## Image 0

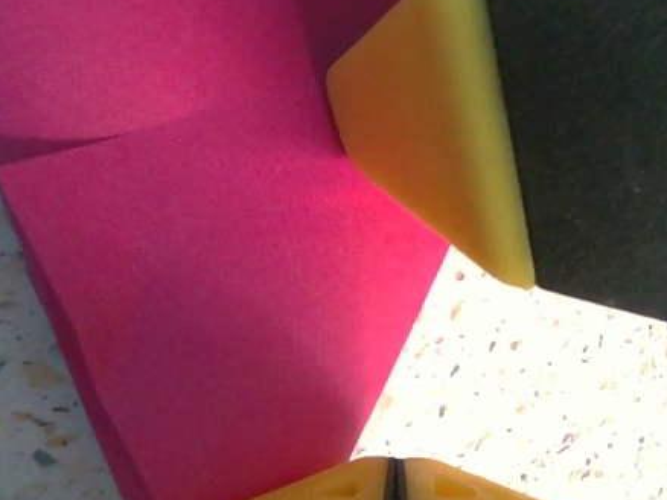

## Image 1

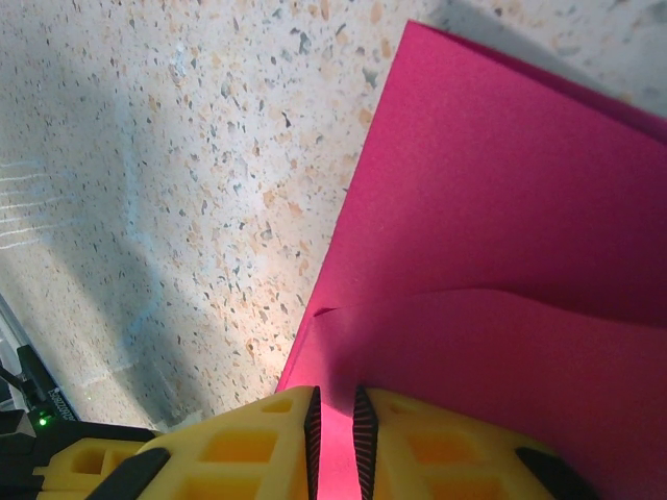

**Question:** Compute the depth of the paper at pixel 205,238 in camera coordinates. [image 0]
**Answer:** The paper at pixel 205,238 sits about 85 millimeters away.

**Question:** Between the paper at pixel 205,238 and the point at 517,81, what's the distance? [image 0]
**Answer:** Roughly 49 millimeters.

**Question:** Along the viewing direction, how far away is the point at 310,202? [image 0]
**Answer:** Approximately 92 millimeters.

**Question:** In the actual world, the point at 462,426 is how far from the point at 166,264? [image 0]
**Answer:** About 69 millimeters, straight-line.

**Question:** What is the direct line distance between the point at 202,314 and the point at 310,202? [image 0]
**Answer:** They're about 23 millimeters apart.

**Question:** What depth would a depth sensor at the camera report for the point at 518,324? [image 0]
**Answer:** Its depth is about 119 millimeters.

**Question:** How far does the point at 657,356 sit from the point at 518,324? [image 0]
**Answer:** About 56 millimeters apart.

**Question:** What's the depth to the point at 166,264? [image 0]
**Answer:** About 84 millimeters from the camera.

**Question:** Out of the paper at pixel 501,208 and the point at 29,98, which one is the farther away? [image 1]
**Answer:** Farther: the point at 29,98

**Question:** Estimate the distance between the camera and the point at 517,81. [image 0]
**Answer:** That's 54 millimeters.

